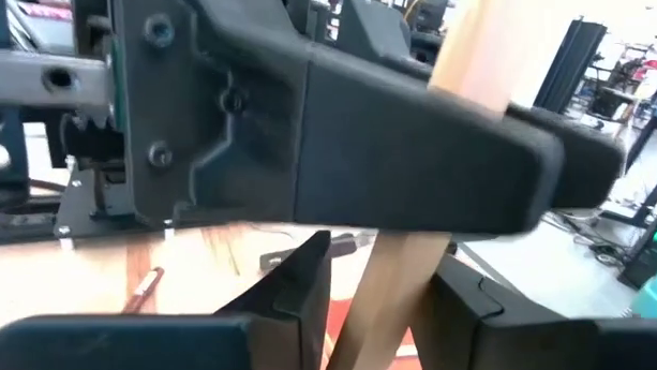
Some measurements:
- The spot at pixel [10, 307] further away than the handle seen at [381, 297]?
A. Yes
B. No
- A.
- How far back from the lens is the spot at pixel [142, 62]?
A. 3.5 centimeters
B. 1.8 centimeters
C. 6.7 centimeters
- C.
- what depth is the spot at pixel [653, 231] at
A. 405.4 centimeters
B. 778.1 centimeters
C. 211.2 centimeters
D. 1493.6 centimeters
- C.
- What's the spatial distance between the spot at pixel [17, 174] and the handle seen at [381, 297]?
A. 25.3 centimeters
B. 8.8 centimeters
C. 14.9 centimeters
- B.
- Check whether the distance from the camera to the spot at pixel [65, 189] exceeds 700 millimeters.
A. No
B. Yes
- A.
